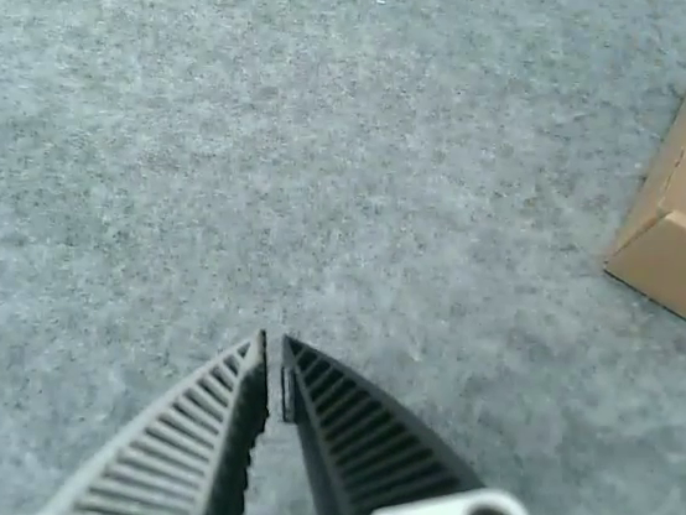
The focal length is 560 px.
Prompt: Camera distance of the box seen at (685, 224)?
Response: 7.7 inches

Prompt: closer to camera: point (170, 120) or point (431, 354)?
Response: point (431, 354)

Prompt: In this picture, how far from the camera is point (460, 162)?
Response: 8.9 inches

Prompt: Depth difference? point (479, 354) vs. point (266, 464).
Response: 1.0 inches

